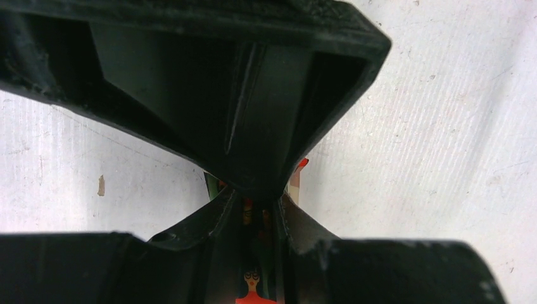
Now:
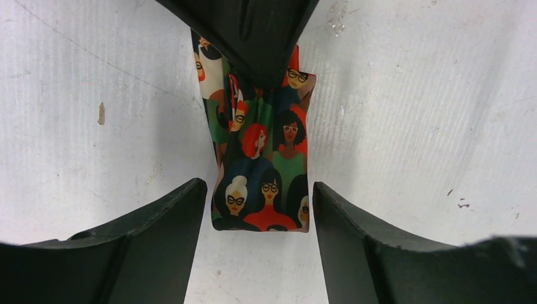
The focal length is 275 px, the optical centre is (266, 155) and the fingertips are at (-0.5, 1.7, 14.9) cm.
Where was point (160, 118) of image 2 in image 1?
[160, 189]
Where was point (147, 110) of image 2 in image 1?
[148, 182]
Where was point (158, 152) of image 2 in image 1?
[158, 221]
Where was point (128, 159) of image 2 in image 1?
[128, 227]
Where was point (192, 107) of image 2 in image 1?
[193, 179]
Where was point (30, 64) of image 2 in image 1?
[29, 141]
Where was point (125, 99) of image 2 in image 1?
[126, 172]
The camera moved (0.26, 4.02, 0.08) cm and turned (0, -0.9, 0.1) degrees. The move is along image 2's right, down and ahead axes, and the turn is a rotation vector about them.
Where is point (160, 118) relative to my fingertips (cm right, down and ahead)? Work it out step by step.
In image 1: (160, 189)
Lens distortion: small
With the camera's turn undone = (160, 189) rotated by (0, 0.9, -0.1) degrees = (165, 189)
Shift in y = 189 − 118 = 71 px
Pixels from centre = 189 − 155 = 34 px
Depth = (focal length × move down − pixels from centre × move ahead) ÷ shift = (275 × 4.02 − 34 × 0.08) ÷ 71 = (1105.5 − 2.72) ÷ 71 = 1102.78 ÷ 71 = 15.5 cm
Right of the camera = (x − centre x) × depth ÷ focal length = (160 − 266) × 15.5 ÷ 275 = -6.0 cm
Down from the camera = (y − centre y) × depth ÷ focal length = (118 − 155) × 15.5 ÷ 275 = -2.1 cm
From the fingertips = (right, down, depth) − fingertips = (-6.0, -2.1, 15.5) − (-0.5, 1.7, 14.9) = (-5.5, -3.8, 0.6) cm
Between the fingers? no
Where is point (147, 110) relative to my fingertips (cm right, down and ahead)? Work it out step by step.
In image 1: (148, 182)
Lens distortion: small
With the camera's turn undone = (148, 182) rotated by (0, 0.9, -0.1) degrees = (153, 182)
Shift in y = 182 − 110 = 72 px
Pixels from centre = 182 − 155 = 27 px
Depth = (focal length × move down − pixels from centre × move ahead) ÷ shift = (275 × 4.02 − 27 × 0.08) ÷ 72 = (1105.5 − 2.16) ÷ 72 = 1103.34 ÷ 72 = 15.3 cm
Right of the camera = (x − centre x) × depth ÷ focal length = (147 − 266) × 15.3 ÷ 275 = -6.6 cm
Down from the camera = (y − centre y) × depth ÷ focal length = (110 − 155) × 15.3 ÷ 275 = -2.5 cm
From the fingertips = (right, down, depth) − fingertips = (-6.6, -2.5, 15.3) − (-0.5, 1.7, 14.9) = (-6.1, -4.2, 0.4) cm
Between the fingers? no
